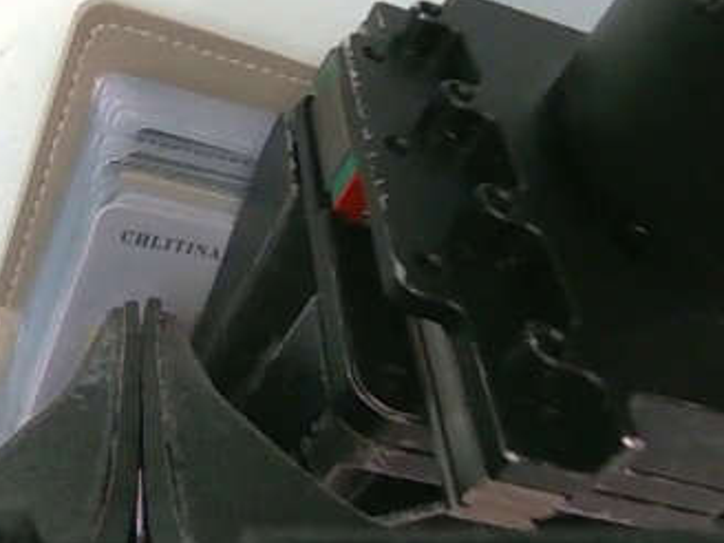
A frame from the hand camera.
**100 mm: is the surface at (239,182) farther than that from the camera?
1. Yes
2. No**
1

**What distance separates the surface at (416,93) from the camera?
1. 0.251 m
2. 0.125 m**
2

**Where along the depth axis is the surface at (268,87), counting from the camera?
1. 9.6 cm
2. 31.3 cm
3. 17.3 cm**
3

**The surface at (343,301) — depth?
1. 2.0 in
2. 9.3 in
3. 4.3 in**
3

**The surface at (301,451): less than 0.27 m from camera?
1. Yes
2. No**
1

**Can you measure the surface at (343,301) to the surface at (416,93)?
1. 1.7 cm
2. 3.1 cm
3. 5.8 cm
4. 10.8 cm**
2

